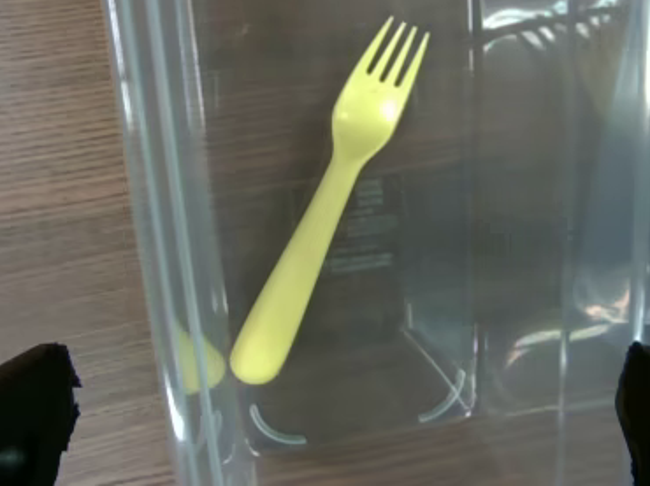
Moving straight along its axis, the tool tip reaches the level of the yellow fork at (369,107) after 15.1 cm.
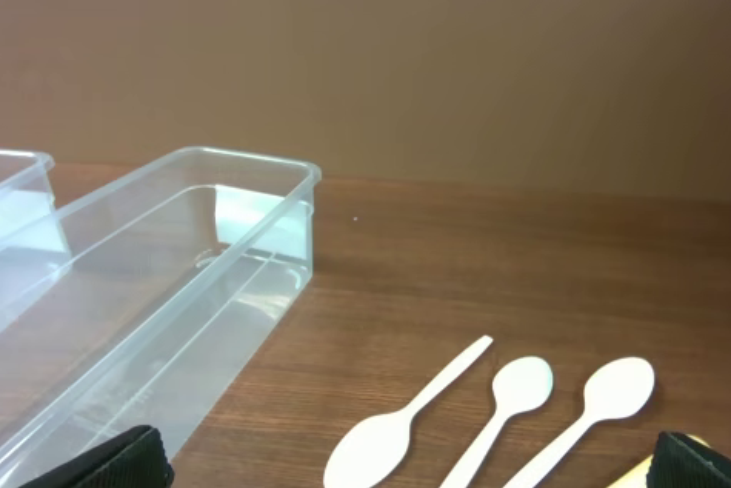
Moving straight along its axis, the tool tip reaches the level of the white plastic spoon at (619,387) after 20.4 cm.
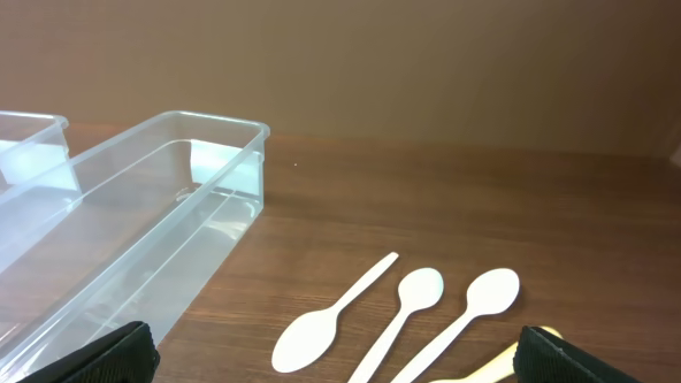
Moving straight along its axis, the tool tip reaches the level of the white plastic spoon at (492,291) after 20.4 cm.
